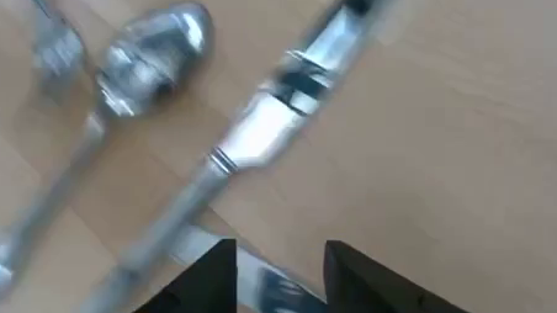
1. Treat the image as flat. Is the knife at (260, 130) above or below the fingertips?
above
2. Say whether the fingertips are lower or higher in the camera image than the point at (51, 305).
higher
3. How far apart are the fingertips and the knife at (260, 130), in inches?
3 inches
